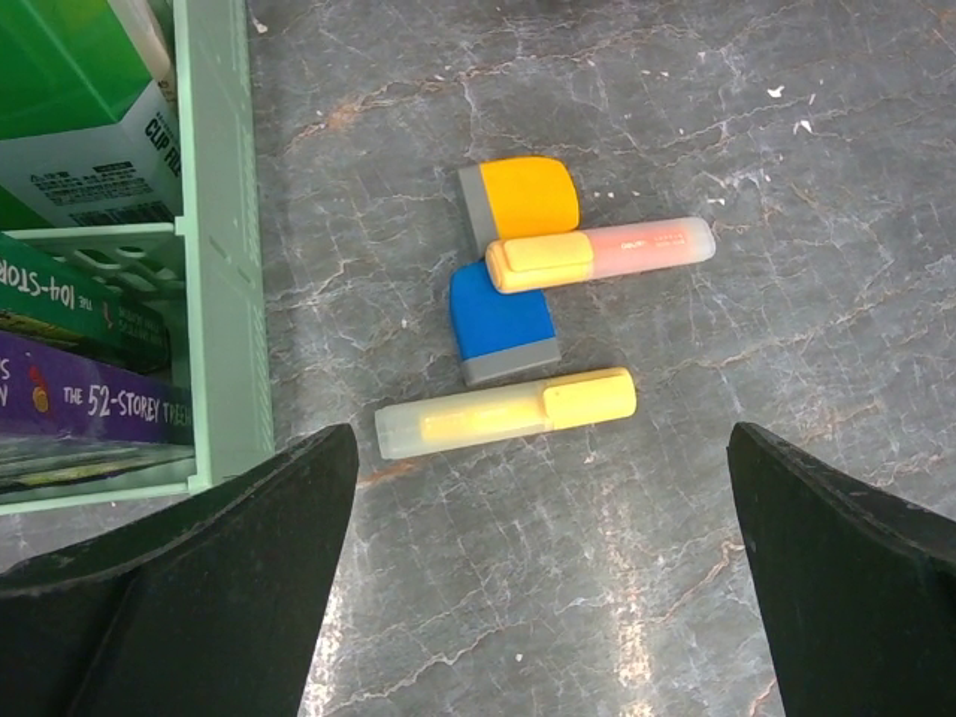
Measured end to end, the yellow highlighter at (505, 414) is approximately 116mm.
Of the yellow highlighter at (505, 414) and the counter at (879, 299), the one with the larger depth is the counter.
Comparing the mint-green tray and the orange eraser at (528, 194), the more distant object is the orange eraser.
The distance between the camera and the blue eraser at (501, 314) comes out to 284mm.
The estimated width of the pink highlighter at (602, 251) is 22mm.
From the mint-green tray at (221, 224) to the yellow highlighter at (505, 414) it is 134mm.
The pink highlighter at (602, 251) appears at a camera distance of 291mm.
